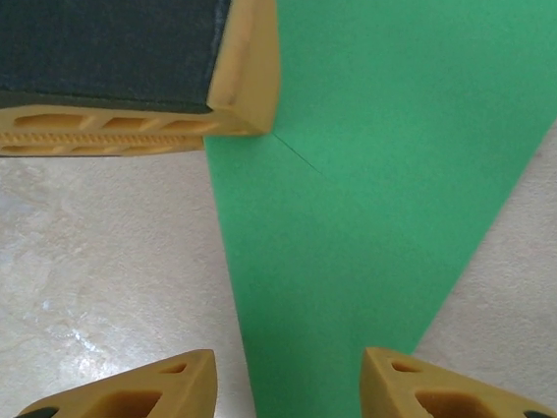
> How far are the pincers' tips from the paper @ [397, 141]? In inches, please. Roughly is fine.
3 inches
